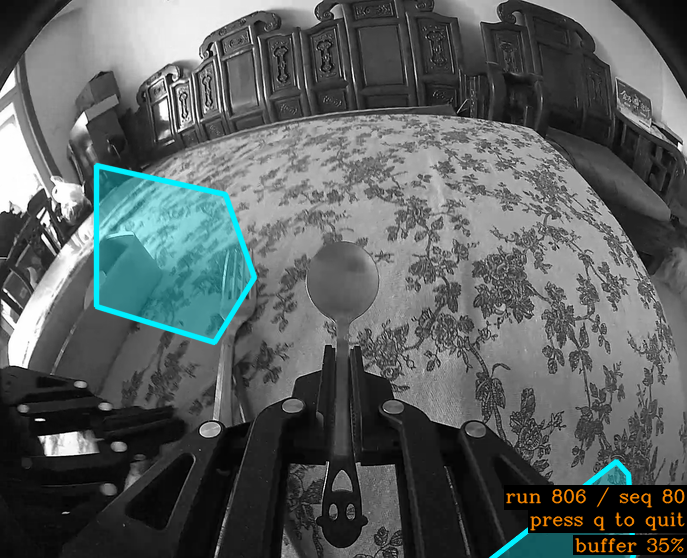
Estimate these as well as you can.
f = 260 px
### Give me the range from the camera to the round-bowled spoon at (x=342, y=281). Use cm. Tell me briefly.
The round-bowled spoon at (x=342, y=281) appears at a camera distance of 15.3cm.

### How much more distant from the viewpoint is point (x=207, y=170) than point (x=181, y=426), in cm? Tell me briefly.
The camera's distance to point (x=207, y=170) is greater than its distance to point (x=181, y=426) by 31.1cm.

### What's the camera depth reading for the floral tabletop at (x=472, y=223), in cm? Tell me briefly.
The distance from the camera to the floral tabletop at (x=472, y=223) is 20.4cm.

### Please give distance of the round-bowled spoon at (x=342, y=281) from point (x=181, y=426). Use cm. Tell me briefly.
A string stretched from the round-bowled spoon at (x=342, y=281) to point (x=181, y=426) would measure 13.4cm.

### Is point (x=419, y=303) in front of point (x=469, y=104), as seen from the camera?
yes

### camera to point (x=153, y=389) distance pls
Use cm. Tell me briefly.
The distance from the camera to point (x=153, y=389) is 15.0cm.

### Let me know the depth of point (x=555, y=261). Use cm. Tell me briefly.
In camera coordinates, point (x=555, y=261) has a depth of 16.2cm.

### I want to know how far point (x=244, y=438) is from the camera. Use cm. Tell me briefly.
Point (x=244, y=438) is at a depth of 7.0cm.

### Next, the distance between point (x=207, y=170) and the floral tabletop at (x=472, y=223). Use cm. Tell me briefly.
The distance of point (x=207, y=170) from the floral tabletop at (x=472, y=223) is about 47.7cm.

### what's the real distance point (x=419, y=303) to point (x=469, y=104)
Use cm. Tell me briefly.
Measured point to point, point (x=419, y=303) and point (x=469, y=104) are 91.8cm apart.

